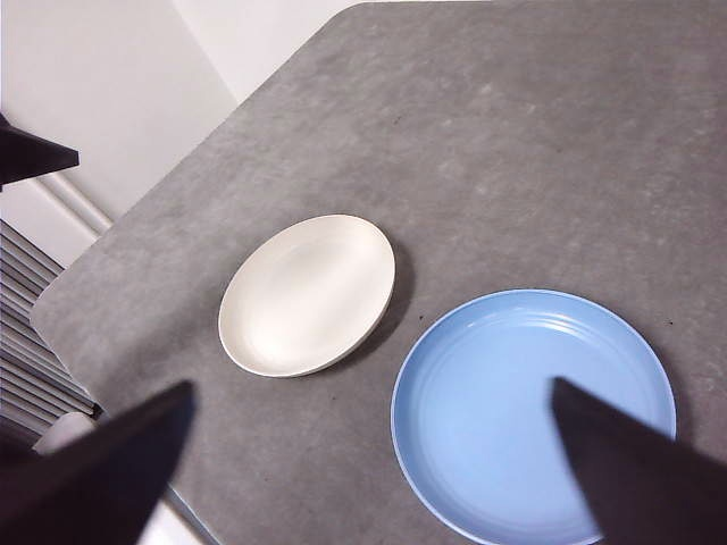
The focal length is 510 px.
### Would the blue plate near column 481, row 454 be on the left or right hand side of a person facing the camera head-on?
left

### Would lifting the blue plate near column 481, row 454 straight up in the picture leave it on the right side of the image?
yes

